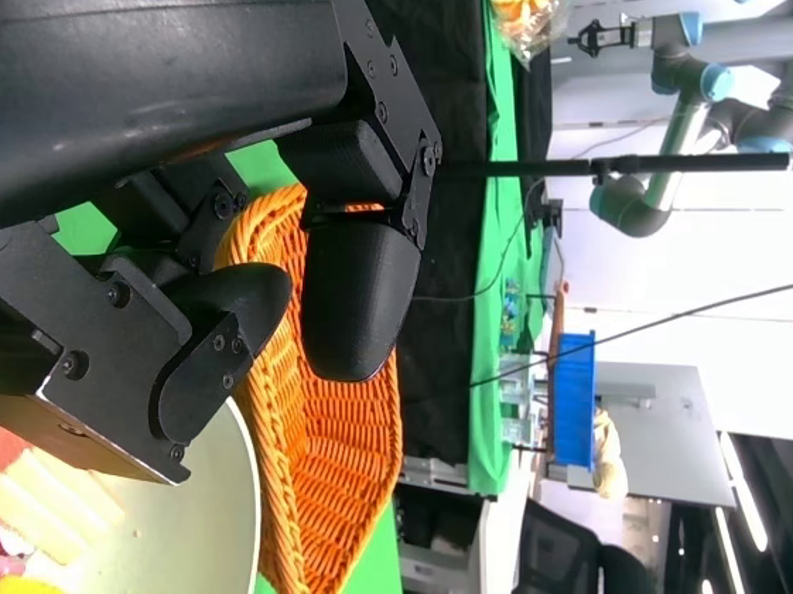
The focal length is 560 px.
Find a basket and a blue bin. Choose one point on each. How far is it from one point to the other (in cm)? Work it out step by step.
Basket: at (327, 437), depth ≈ 51.1 cm
Blue bin: at (574, 368), depth ≈ 107.9 cm
Gap in the image plane ≈ 45.1 cm
Depth gap = 107.9 - 51.1 = 56.8 cm
Total distance = sqrt(gap in the image plane^2 + depth gap^2) = sqrt(45.1^2 + 56.8^2) = 72.5 cm
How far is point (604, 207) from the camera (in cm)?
149.5
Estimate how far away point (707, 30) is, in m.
1.39
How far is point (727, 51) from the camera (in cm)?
138.2
